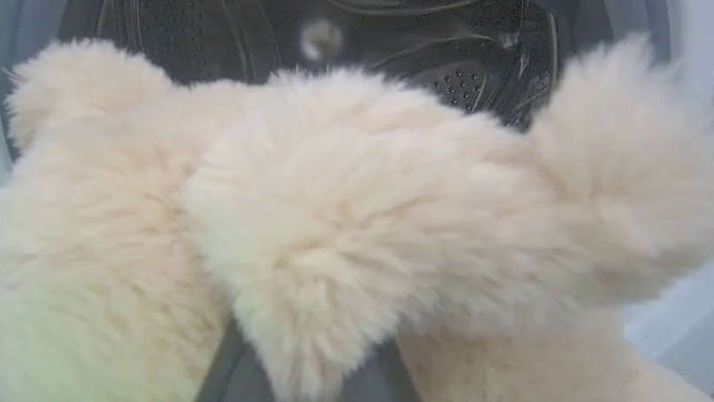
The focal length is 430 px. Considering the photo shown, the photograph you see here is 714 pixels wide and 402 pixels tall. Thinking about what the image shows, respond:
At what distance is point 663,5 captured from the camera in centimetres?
20.1

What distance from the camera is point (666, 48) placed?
0.211m

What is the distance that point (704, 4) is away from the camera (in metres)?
0.202

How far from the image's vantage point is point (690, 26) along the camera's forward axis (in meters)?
0.207

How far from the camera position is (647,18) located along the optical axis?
0.656 feet

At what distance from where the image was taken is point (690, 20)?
206 mm
